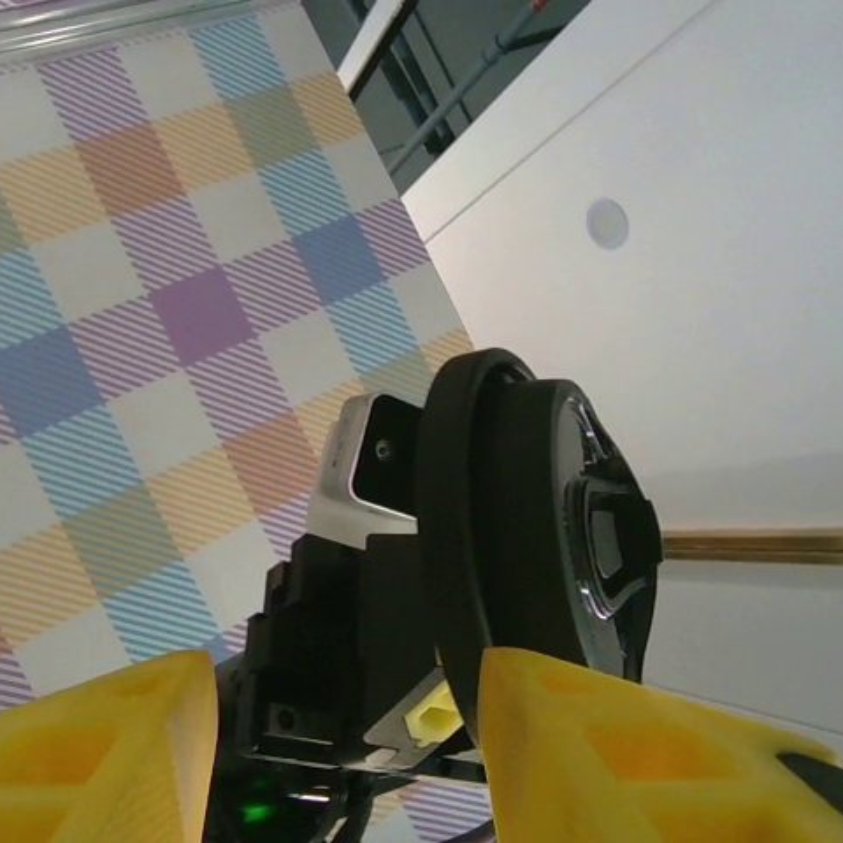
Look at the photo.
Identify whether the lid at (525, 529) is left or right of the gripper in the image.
Hmm, right.
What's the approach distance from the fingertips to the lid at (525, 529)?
0.04 metres from the fingertips.
